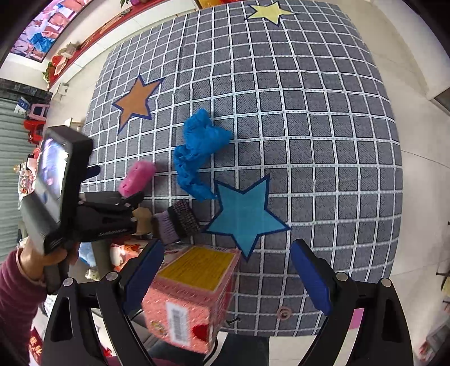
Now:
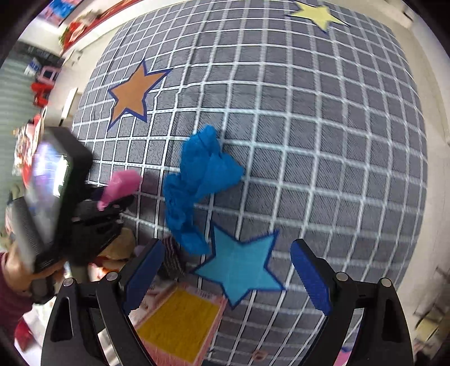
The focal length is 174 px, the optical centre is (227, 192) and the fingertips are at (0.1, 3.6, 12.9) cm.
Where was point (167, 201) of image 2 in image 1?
[177, 169]
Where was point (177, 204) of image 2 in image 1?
[186, 167]
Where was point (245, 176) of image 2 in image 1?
[235, 140]
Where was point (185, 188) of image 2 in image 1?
[189, 153]
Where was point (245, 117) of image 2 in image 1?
[226, 99]
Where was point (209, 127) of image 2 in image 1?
[201, 109]
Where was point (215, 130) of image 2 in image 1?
[206, 111]
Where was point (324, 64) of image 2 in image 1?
[279, 49]
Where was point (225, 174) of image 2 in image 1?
[218, 136]
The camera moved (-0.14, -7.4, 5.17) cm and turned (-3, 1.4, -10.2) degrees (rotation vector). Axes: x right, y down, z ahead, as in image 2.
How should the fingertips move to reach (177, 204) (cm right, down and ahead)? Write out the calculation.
In image 1: (186, 167)
Lens distortion: small
Without the rotation = (186, 167) rotated by (3, -1.4, 10.2) degrees = (187, 150)
Disparity in y = 150 - 204 = -54 px
Pixels from centre = 150 - 192 = -42 px
Depth = (focal length * move down - pixels from centre * move ahead) / disparity = (174 * (-7.4) - (-42) * 5.17) / (-54) = (-1287.6 - (-217.14)) / (-54) = -1070.46 / (-54) = 19.8 cm
Right of the camera = (x - centre x) * depth / focal length = (177 - 227) * 19.8 / 174 = -5.7 cm
Down from the camera = (y - centre y) * depth / focal length = (204 - 192) * 19.8 / 174 = 1.4 cm
From the fingertips = (right, down, depth) - fingertips = (-5.7, 1.4, 19.8) - (0.1, 3.6, 12.9) = (-5.8, -2.2, 6.9) cm
Between the fingers? no
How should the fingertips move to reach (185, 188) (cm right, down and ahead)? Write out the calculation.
In image 1: (189, 153)
Lens distortion: small
Without the rotation = (189, 153) rotated by (3, -1.4, 10.2) degrees = (192, 136)
Disparity in y = 136 - 188 = -52 px
Pixels from centre = 136 - 192 = -56 px
Depth = (focal length * move down - pixels from centre * move ahead) / disparity = (174 * (-7.4) - (-56) * 5.17) / (-52) = (-1287.6 - (-289.52)) / (-52) = -998.08 / (-52) = 19.2 cm
Right of the camera = (x - centre x) * depth / focal length = (185 - 227) * 19.2 / 174 = -4.6 cm
Down from the camera = (y - centre y) * depth / focal length = (188 - 192) * 19.2 / 174 = -0.4 cm
From the fingertips = (right, down, depth) - fingertips = (-4.6, -0.4, 19.2) - (0.1, 3.6, 12.9) = (-4.7, -4.0, 6.3) cm
Between the fingers? no
